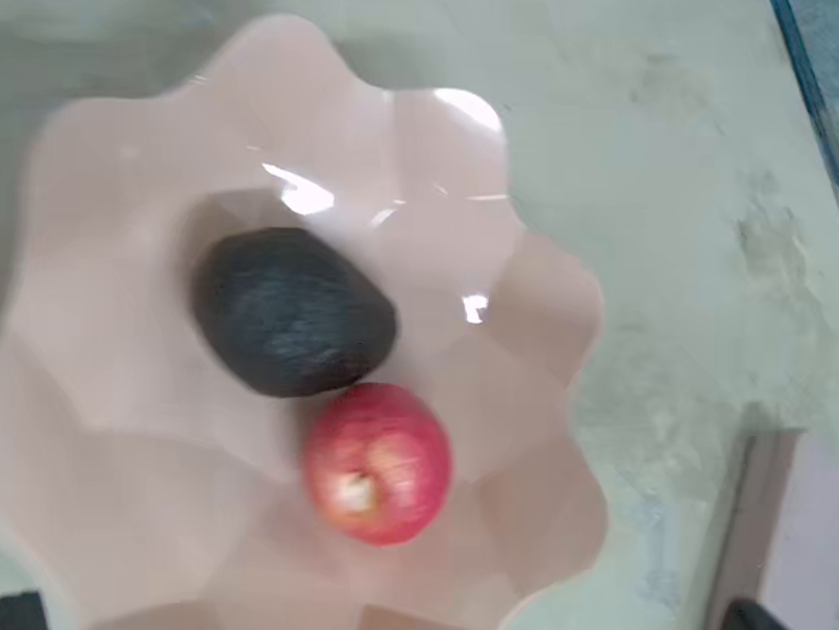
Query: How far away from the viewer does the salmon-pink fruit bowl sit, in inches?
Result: 9.8 inches
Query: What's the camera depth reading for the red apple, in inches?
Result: 10.3 inches
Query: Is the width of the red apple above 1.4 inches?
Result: yes
